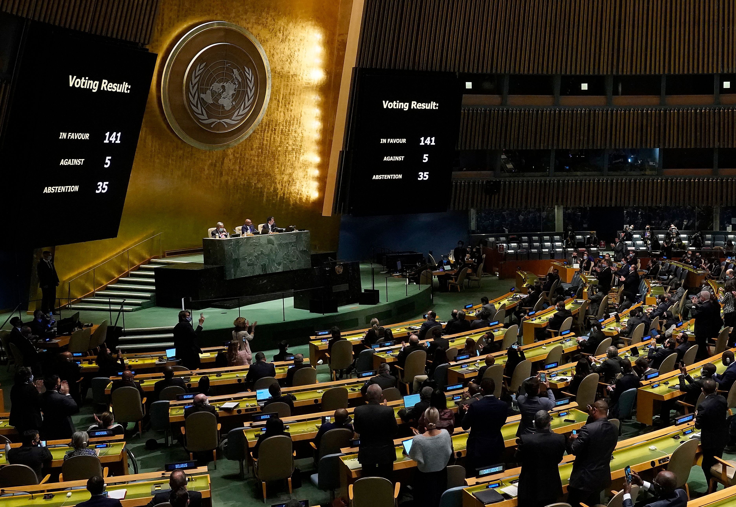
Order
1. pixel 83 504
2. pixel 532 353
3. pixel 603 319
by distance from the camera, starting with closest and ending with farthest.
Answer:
pixel 83 504, pixel 532 353, pixel 603 319

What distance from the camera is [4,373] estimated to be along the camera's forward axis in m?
14.0

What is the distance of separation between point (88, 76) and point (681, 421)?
11.2m

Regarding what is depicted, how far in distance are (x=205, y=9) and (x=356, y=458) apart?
15.3m

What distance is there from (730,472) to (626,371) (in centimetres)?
256

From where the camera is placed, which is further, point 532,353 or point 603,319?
point 603,319

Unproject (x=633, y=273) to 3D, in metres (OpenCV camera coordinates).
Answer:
(6.24, 0.47, 18.11)

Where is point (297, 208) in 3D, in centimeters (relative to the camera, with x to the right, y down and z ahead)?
(-214, -137, 2333)

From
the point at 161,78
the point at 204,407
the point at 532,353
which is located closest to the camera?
the point at 204,407

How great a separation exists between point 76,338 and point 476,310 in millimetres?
8193

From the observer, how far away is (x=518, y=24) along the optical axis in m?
24.0

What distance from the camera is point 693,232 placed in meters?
27.5

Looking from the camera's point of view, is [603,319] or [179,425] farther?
[603,319]

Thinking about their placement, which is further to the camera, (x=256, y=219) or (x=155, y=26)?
(x=256, y=219)

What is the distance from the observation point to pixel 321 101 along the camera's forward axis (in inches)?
897

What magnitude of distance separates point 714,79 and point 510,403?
2113 centimetres

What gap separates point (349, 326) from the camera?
1759 centimetres

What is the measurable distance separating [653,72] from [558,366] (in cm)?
1647

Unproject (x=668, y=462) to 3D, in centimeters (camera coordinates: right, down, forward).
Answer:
(290, 201, 744)

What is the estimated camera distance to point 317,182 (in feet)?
77.5

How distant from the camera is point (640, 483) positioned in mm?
6352

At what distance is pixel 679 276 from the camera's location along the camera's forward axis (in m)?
20.2

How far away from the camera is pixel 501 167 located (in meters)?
26.9
